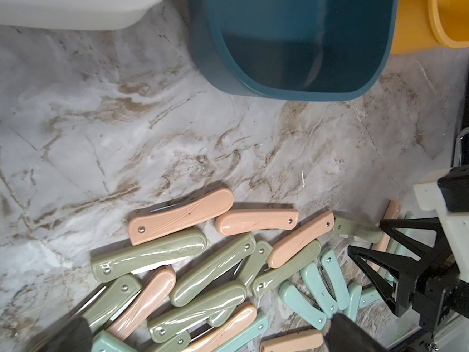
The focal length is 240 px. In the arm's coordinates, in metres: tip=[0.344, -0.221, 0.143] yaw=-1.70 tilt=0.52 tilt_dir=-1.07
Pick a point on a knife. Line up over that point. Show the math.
Knife: pixel (147, 227)
Where the gripper would land: (149, 232)
Offset right in the image ≈ -0.001 m
Offset up in the image ≈ 0.003 m
Image right, in the arm's axes = (cos(yaw), sin(yaw)) = (cos(-1.70), sin(-1.70)) = (-0.129, -0.992)
Image up, in the arm's axes = (-sin(yaw), cos(yaw)) = (0.992, -0.129)
Move = offset right × image right + offset up × image up = -0.001 × (-0.129, -0.992) + 0.003 × (0.992, -0.129) = (0.003, 0.001) m
New position = tip + move = (0.344, -0.221) + (0.003, 0.001) = (0.347, -0.220) m
Distance to move = √(0.003² + 0.001²) = 0.003 m
Lined up before moving (within 0.02 m)? 0.003 < 0.02, so yes
